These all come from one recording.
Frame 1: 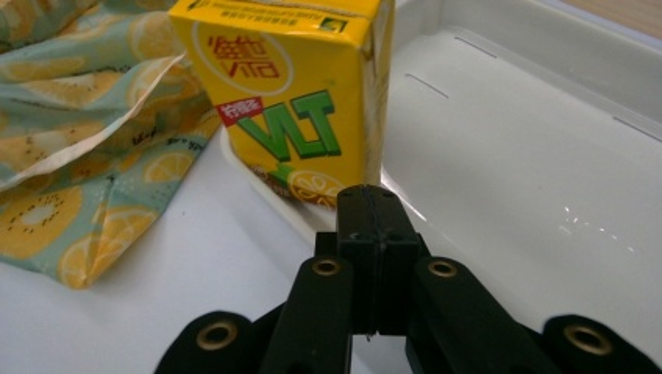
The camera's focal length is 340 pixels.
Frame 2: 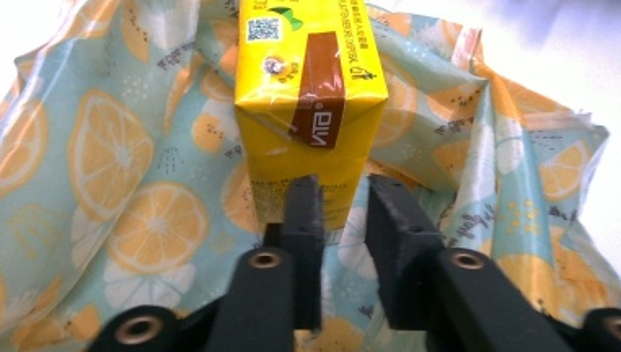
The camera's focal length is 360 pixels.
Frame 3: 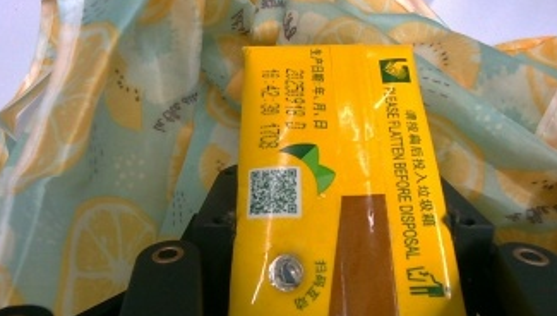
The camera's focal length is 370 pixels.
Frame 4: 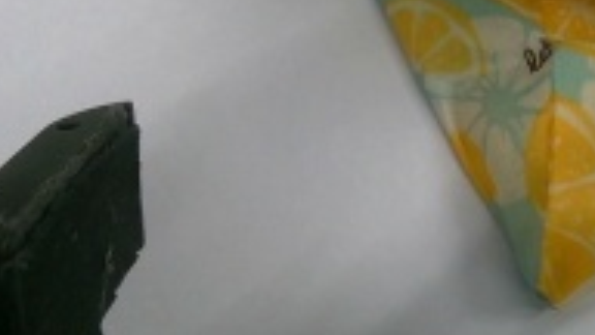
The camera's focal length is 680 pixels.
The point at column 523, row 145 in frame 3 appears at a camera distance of 11 cm.
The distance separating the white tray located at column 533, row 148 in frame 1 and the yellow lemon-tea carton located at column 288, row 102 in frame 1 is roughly 16 cm.
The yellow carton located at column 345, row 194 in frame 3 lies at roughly 7 cm from the camera.
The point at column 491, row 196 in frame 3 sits 12 cm from the camera.
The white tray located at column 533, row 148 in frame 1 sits 20 cm from the camera.
